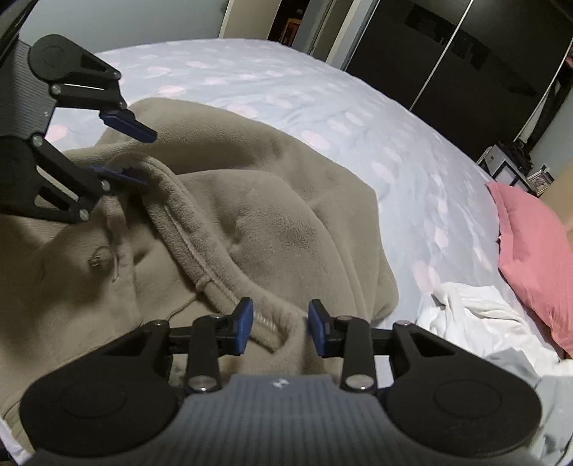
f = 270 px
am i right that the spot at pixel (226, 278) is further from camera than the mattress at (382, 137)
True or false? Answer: false
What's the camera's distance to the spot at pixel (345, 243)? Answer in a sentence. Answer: The spot at pixel (345, 243) appears at a camera distance of 0.260m.
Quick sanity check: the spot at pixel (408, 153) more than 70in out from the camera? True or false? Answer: false
